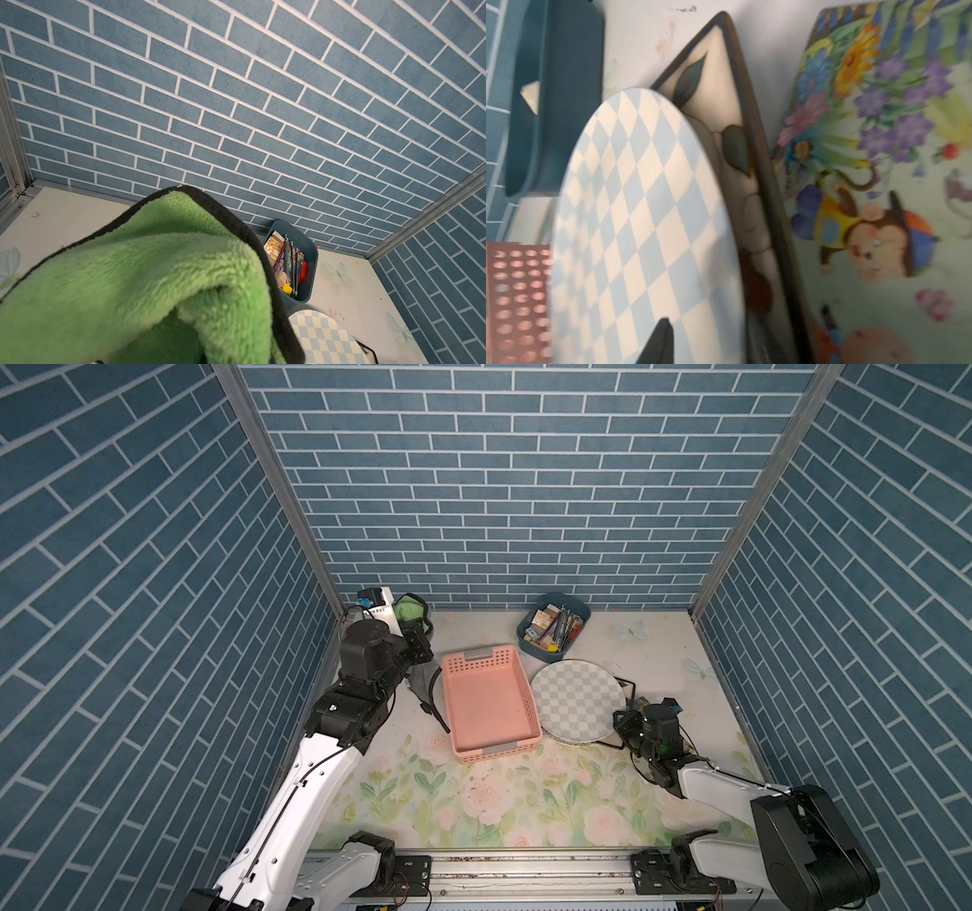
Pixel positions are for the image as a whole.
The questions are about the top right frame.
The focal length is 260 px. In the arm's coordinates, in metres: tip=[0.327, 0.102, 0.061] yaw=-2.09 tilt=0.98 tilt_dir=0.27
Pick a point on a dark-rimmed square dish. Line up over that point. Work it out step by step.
Dark-rimmed square dish: at (734, 69)
Spot straight below the gripper: (779, 300)
Error right in the image ~ 0.003 m
Error up in the image ~ 0.099 m
Image right, in the arm's axes = (cos(yaw), sin(yaw)) = (cos(-2.09), sin(-2.09)) = (-0.496, -0.868)
Image up, in the arm's axes = (-sin(yaw), cos(yaw)) = (0.868, -0.496)
Move = error right * image right + error up * image up = 0.003 * (-0.496, -0.868) + 0.099 * (0.868, -0.496) = (0.084, -0.052) m
Goal = tip + move = (0.327, 0.102) + (0.084, -0.052) = (0.411, 0.050) m
Distance to move = sqrt(0.084**2 + (-0.052)**2) = 0.099 m
Already lined up (within 0.02 m)? 0.099 >= 0.02, so no
